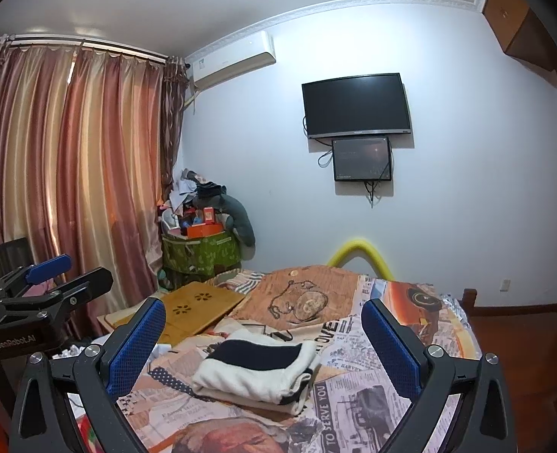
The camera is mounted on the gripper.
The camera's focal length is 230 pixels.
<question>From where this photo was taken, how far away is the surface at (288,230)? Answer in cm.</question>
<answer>roughly 183.4 cm</answer>
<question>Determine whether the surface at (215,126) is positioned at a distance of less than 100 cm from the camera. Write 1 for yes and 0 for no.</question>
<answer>0</answer>
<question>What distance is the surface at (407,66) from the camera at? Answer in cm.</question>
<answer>roughly 118.9 cm</answer>
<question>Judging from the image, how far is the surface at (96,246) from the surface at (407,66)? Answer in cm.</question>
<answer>roughly 257.0 cm</answer>
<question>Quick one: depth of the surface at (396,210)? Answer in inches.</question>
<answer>roughly 56.9 in</answer>
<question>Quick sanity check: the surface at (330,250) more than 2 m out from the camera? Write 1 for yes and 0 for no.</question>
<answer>0</answer>
